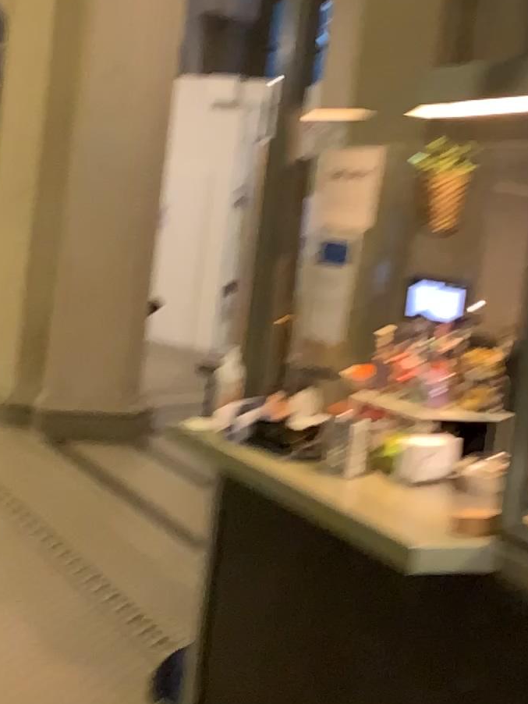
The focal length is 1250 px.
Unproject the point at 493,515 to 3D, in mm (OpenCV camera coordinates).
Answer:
(494, 351, 2697)

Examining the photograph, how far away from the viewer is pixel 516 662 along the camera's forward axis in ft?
7.91

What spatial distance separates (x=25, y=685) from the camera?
13.3ft

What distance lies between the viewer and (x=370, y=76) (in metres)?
4.49

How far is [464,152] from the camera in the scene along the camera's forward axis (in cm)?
427

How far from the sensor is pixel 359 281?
444 centimetres

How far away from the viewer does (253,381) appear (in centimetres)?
368

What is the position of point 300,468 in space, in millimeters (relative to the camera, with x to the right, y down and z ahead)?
(88, 281, 3019)

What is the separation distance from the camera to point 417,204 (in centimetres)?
436

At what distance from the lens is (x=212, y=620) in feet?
11.9

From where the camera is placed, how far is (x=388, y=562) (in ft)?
8.28
